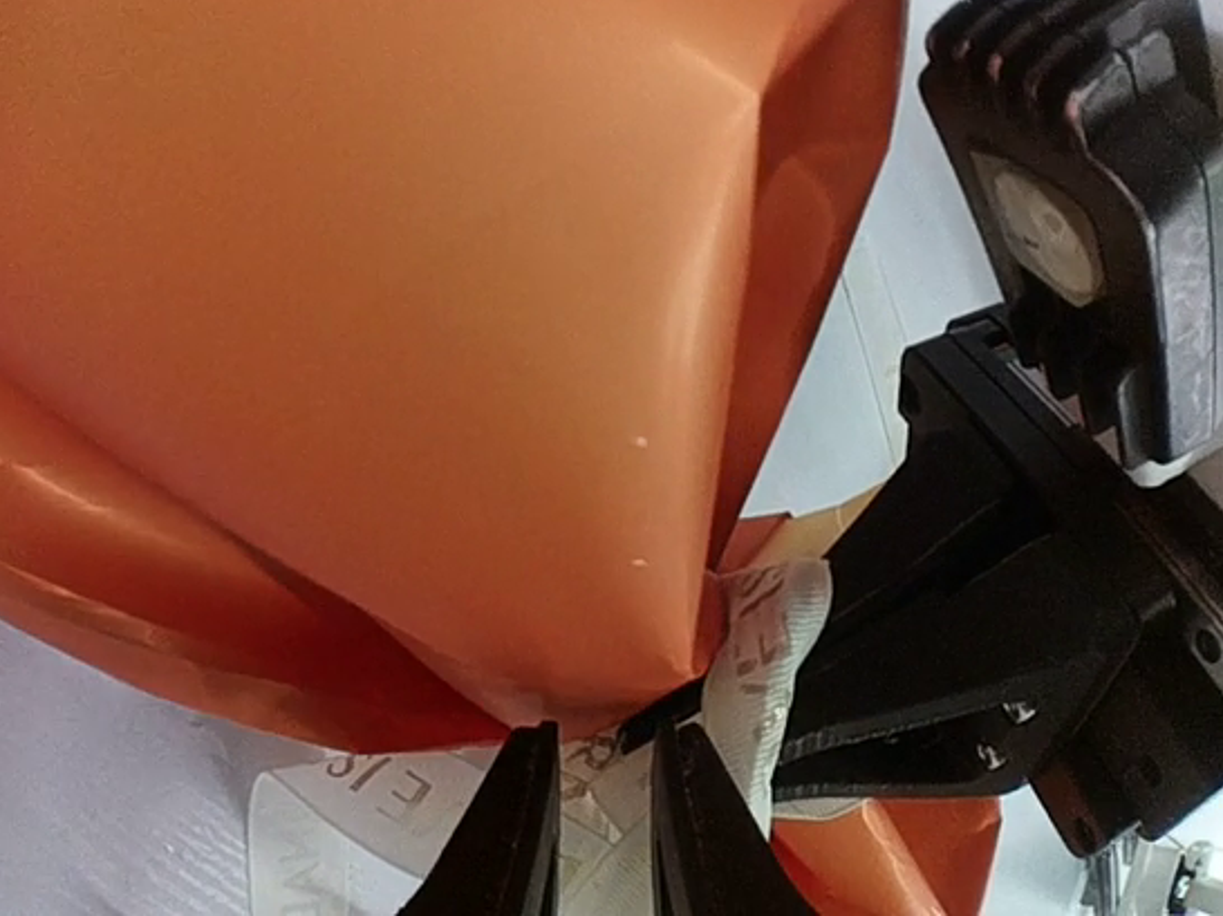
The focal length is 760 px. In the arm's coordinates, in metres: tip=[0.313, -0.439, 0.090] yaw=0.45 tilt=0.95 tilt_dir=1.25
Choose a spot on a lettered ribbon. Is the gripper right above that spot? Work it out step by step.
Lettered ribbon: pixel (771, 659)
Where the gripper would land: (504, 710)
Error right in the image ~ 0.017 m
Error up in the image ~ 0.012 m
Image right, in the arm's axes = (cos(yaw), sin(yaw)) = (cos(0.45), sin(0.45)) = (0.900, 0.435)
Image up, in the arm's axes = (-sin(yaw), cos(yaw)) = (-0.435, 0.900)
Move = error right * image right + error up * image up = 0.017 * (0.900, 0.435) + 0.012 * (-0.435, 0.900) = (0.010, 0.018) m
New position = tip + move = (0.313, -0.439) + (0.010, 0.018) = (0.323, -0.421) m
Length of the move = sqrt(0.010**2 + 0.018**2) = 0.021 m
Lined up (within 0.02 m)? 0.021 >= 0.02, so no
